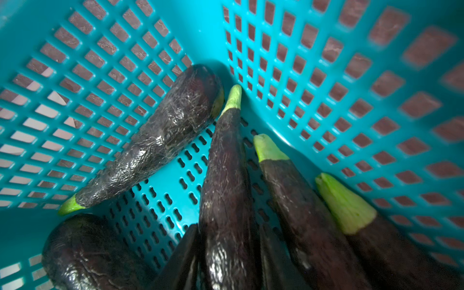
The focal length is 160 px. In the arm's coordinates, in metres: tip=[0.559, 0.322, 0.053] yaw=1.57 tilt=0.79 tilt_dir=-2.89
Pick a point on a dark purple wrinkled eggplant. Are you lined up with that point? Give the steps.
Dark purple wrinkled eggplant: at (87, 261)
Going straight down, the gripper lands at: (230, 234)
Error right in the picture ≈ -0.099 m
Error up in the picture ≈ -0.020 m
Picture right, in the arm's axes = (cos(yaw), sin(yaw)) = (cos(1.57), sin(1.57)) = (0.001, 1.000)
Picture up, in the arm's axes = (-sin(yaw), cos(yaw)) = (-1.000, 0.001)
Move = error right · picture right + error up · picture up = -0.099 · (0.001, 1.000) + (-0.020) · (-1.000, 0.001) = (0.020, -0.099) m
Goal = tip + move = (0.559, 0.322) + (0.020, -0.099) = (0.579, 0.223) m
Distance to move = √(0.020² + (-0.099)²) = 0.101 m
Lined up (within 0.02 m)? 0.101 ≥ 0.02, so no
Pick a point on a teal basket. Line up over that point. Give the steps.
Teal basket: at (369, 98)
Going straight down, the gripper lands at: (230, 234)
Error right in the picture ≈ 0.064 m
Error up in the picture ≈ 0.054 m
Picture right, in the arm's axes = (cos(yaw), sin(yaw)) = (cos(1.57), sin(1.57)) = (0.001, 1.000)
Picture up, in the arm's axes = (-sin(yaw), cos(yaw)) = (-1.000, 0.001)
Move = error right · picture right + error up · picture up = 0.064 · (0.001, 1.000) + 0.054 · (-1.000, 0.001) = (-0.054, 0.064) m
Goal = tip + move = (0.559, 0.322) + (-0.054, 0.064) = (0.505, 0.386) m
Distance to move = √((-0.054)² + 0.064²) = 0.084 m
Lined up to begin with (within 0.02 m)? 0.084 ≥ 0.02, so no
